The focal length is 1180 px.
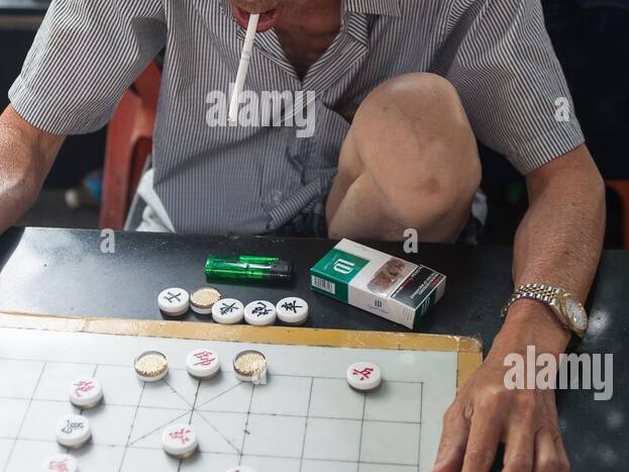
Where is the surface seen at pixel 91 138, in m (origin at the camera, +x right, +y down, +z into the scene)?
(-0.53, -0.23, 2.78)

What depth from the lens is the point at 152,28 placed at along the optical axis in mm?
1535

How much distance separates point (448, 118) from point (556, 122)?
170mm

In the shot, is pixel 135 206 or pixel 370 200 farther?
pixel 135 206

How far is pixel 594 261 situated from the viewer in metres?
1.26

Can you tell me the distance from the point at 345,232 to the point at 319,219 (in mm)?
165

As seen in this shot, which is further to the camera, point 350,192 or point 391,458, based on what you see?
point 350,192

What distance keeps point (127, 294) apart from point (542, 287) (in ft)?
1.36

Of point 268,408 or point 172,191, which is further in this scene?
point 172,191

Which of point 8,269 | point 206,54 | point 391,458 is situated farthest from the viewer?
point 206,54

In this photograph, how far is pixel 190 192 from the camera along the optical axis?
164cm

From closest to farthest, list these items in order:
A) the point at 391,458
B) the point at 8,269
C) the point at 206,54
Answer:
the point at 391,458 → the point at 8,269 → the point at 206,54

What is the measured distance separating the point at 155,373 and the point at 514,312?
1.15ft

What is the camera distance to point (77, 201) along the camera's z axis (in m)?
2.75

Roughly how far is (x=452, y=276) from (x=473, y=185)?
0.16 meters

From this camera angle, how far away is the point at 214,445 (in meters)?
1.03

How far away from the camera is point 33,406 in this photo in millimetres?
1070

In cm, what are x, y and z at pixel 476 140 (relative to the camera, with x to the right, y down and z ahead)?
(19, -11, 142)

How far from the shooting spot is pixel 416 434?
105 centimetres

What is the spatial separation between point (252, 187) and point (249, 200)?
0.02 m

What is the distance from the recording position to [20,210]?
4.46 ft

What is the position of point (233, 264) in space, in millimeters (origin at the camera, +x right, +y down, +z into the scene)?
(-83, 29, 1212)

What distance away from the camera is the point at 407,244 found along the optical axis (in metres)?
1.26
